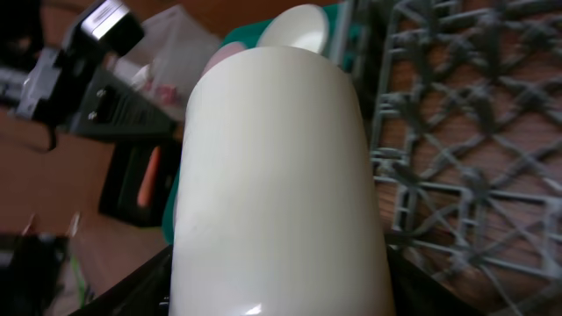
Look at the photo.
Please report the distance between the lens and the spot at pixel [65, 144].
82.1cm or so.
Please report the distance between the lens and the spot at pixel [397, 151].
26.9cm or so.
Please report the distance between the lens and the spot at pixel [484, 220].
22.7cm or so.
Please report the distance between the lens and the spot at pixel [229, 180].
7.4cm or so.
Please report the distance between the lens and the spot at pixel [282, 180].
7.2cm or so.
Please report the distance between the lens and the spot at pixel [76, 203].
87.4cm or so.
